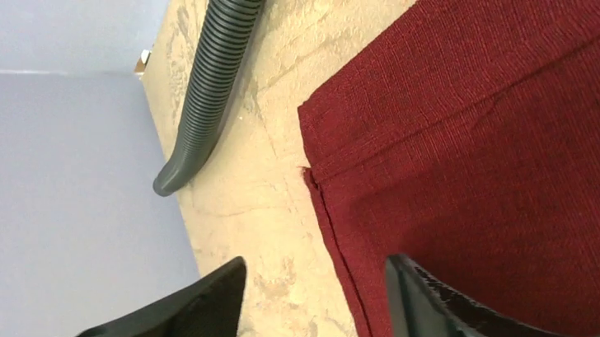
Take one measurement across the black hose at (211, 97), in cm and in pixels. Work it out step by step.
Physical size ~ 2.4 cm
Opposite edges: (187, 90), (226, 102)
Size in pixels = sqrt((226 - 187)**2 + (102 - 90)**2) = 41 px
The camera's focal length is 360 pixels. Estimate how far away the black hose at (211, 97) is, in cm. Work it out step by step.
Distance from the camera = focal length * physical size / size in pixels = 360 * 2.4 / 41 = 21.1 cm
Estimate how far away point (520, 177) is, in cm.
10.9
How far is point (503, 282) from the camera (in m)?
0.122
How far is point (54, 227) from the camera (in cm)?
36.3
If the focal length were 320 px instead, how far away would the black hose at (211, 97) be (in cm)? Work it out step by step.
Distance from the camera = focal length * physical size / size in pixels = 320 * 2.4 / 41 = 18.7 cm
